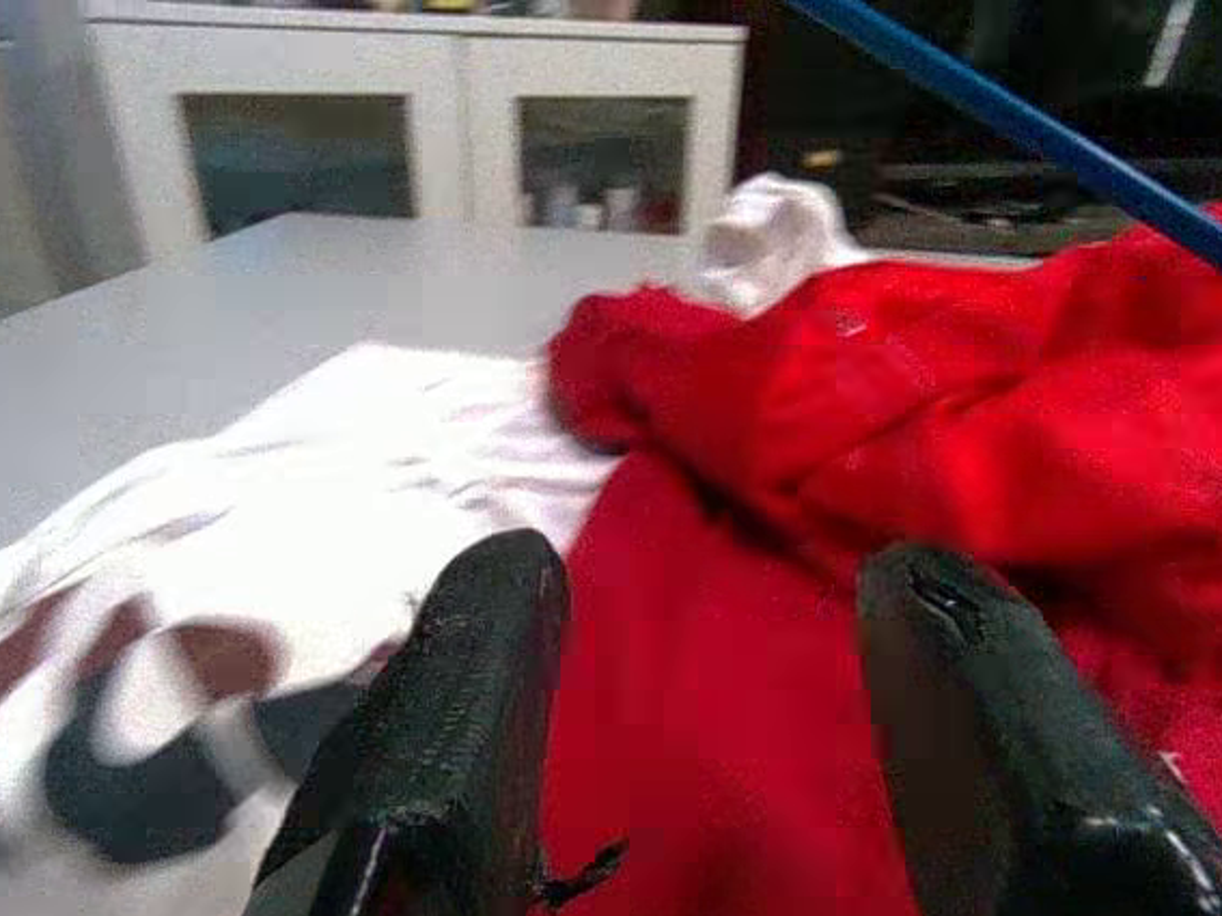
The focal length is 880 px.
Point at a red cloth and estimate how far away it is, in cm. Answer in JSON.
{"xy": [1091, 421], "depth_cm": 22.0}
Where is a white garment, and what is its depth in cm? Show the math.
Pixel: (774, 236)
Edge pixels: (698, 272), (839, 206)
Size in the image = sqrt((839 - 698)^2 + (272 - 206)^2) = 156 px
Physical size: about 8.1 cm
Distance from the camera = focal length * physical size / size in the image = 880 * 8.1 / 156 = 45.7 cm
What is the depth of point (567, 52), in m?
1.064
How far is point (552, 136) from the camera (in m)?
1.136
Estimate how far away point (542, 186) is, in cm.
119.1
